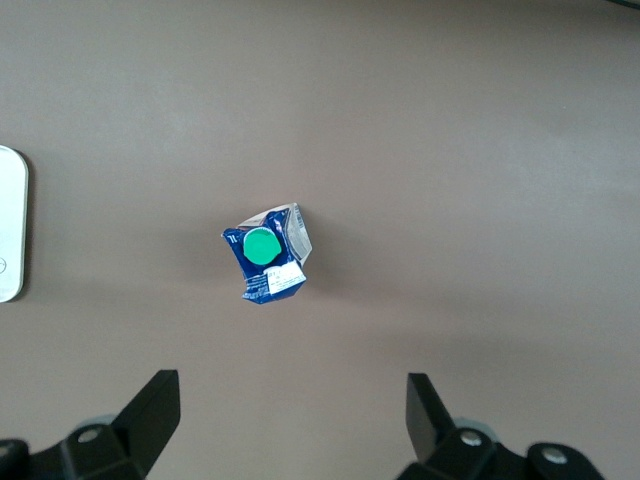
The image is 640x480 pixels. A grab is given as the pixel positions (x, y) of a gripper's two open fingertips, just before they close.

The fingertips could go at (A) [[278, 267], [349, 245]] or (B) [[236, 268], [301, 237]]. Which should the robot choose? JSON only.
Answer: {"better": "B", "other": "finger_hits_object"}

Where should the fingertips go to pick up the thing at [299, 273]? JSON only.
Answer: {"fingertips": [[235, 268], [305, 243]]}

